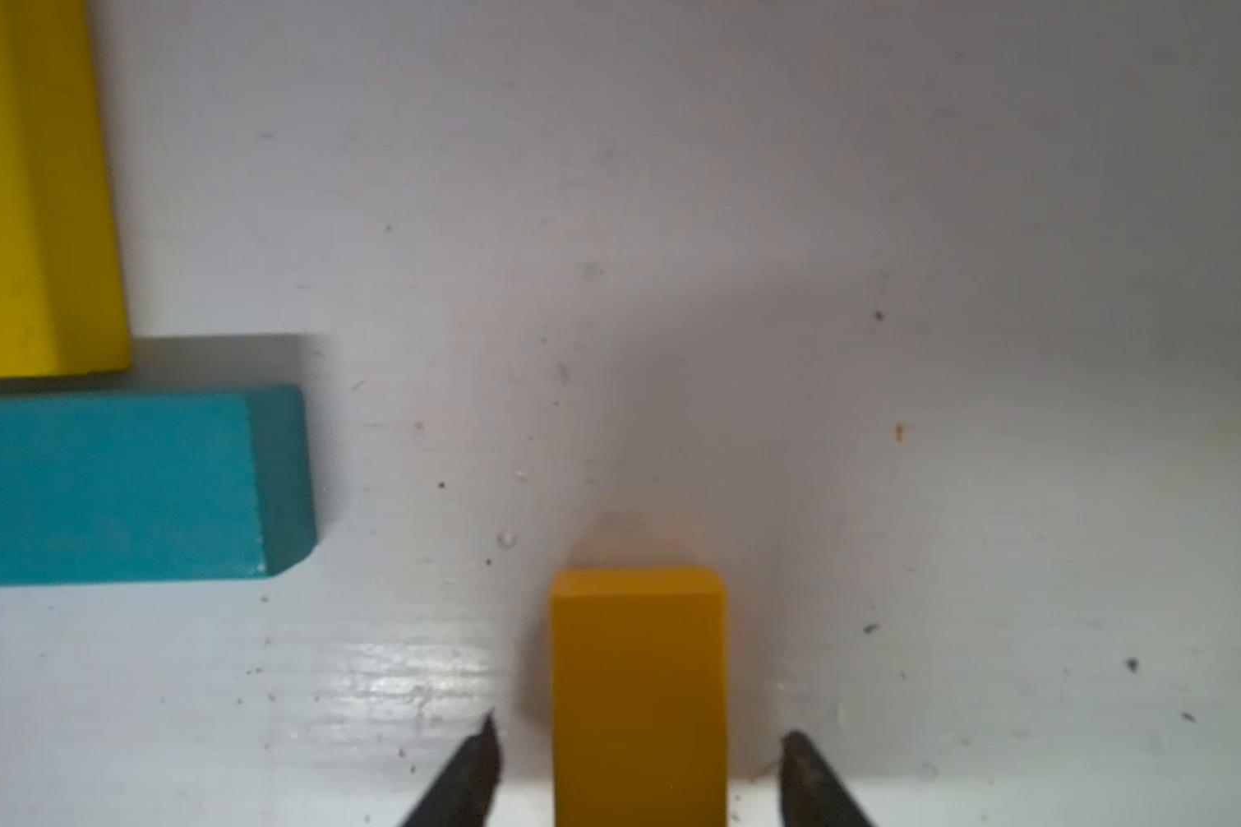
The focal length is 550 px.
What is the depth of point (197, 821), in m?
0.106
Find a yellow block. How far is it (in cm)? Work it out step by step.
Location: (645, 752)
Endpoints: (554, 756), (726, 755)
Apparent size = sqrt((726 - 554)**2 + (756 - 755)**2) = 172 px
Physical size ~ 2.6 cm
Distance = focal length * physical size / apparent size = 550 * 2.6 / 172 = 8.3 cm
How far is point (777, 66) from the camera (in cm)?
9.1
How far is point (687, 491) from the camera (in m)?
0.101
